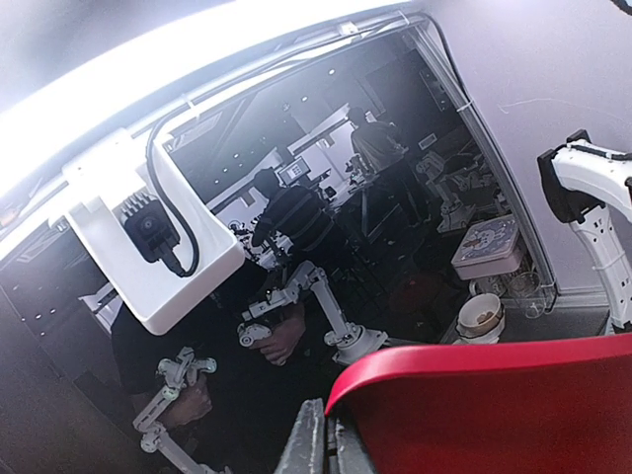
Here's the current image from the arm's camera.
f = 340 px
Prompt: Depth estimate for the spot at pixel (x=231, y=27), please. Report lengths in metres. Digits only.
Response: 0.278

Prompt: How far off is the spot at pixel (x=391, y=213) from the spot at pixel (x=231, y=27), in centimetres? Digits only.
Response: 318.8

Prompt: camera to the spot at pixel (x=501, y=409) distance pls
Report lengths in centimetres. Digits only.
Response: 10.5

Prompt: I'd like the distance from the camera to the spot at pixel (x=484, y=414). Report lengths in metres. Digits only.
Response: 0.106

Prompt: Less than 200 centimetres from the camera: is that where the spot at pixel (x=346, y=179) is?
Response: no

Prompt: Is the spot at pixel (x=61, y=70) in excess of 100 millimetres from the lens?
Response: yes

